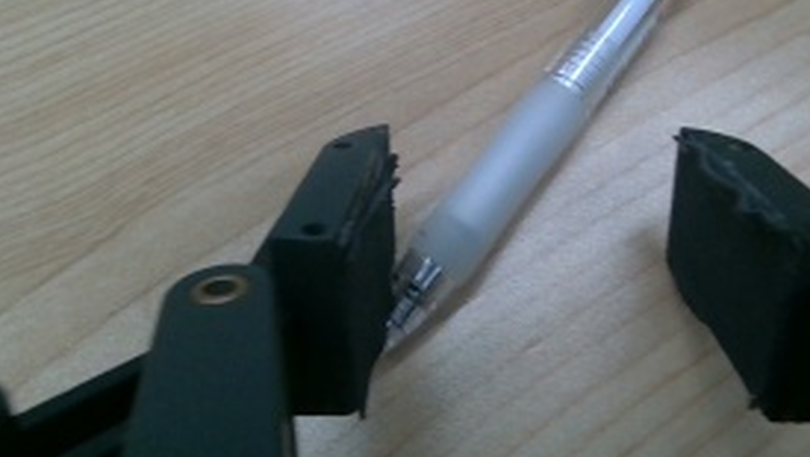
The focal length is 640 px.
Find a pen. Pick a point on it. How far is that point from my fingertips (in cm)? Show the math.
Where the fingertips would meet: pixel (528, 182), depth ~ 11.2 cm
Pen: pixel (463, 225), depth ~ 10.3 cm
Forward = object depth - fingertip depth = 10.3 - 11.2 = -0.9 cm
Right of the fingertips ~ -1.1 cm
Down from the fingertips ~ 0.7 cm
Total distance = sqrt(forward**2 + right**2 + down**2) = sqrt((-0.9)**2 + (-1.1)**2 + 0.7**2) = 1.6 cm
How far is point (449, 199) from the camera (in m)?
0.106
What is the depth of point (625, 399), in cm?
9.8
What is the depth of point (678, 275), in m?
0.104
